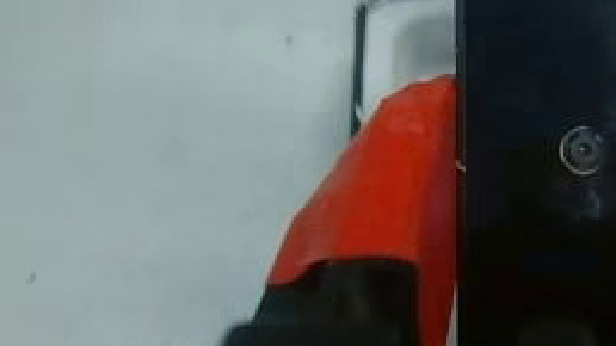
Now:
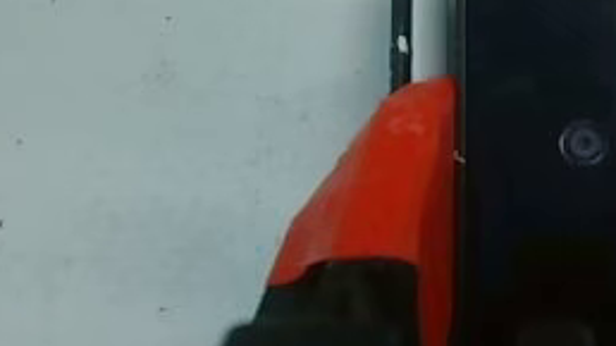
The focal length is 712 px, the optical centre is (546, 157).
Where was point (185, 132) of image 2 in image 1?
[188, 197]
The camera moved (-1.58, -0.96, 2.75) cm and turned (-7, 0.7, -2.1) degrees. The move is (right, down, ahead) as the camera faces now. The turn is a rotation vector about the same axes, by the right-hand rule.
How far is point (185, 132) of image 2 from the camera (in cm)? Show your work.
Same point in image 1: (188, 197)
Lens distortion: small
With the camera's turn undone = (188, 197) rotated by (7, -0.7, 2.1) degrees = (177, 96)
Shift in y = 96 − 132 = -36 px
Pixels from centre = 96 − 157 = -61 px
Depth = (focal length × move down − pixels from centre × move ahead) / shift = (712 × (-0.96) − (-61) × 2.75) / (-36) = (-683.52 − (-167.75)) / (-36) = -515.77 / (-36) = 14.3 cm
